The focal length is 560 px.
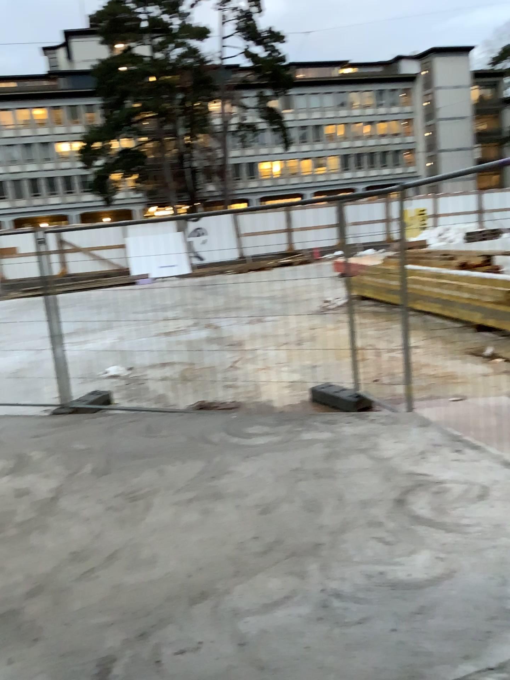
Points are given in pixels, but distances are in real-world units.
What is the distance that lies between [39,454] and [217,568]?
246cm

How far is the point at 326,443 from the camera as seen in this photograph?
3893 mm

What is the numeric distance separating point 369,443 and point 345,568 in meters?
1.50

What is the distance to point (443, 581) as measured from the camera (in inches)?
86.0

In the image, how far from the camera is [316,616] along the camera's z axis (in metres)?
2.08

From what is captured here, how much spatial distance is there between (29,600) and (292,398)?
278 cm

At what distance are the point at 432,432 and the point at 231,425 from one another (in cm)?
160

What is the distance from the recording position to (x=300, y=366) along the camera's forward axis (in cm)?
487

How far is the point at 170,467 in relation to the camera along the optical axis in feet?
12.5

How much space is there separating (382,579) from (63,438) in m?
3.28

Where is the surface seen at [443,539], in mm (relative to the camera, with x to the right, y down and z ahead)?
(838, 913, 2490)

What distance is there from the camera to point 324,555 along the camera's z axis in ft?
8.14

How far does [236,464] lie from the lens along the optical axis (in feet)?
12.2

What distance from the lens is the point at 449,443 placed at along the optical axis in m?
3.57

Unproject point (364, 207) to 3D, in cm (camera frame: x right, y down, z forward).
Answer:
(87, -99, 447)

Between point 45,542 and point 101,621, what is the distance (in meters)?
0.93

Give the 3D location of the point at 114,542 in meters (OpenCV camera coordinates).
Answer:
(-0.71, 1.06, 2.87)

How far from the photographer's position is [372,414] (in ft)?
14.5
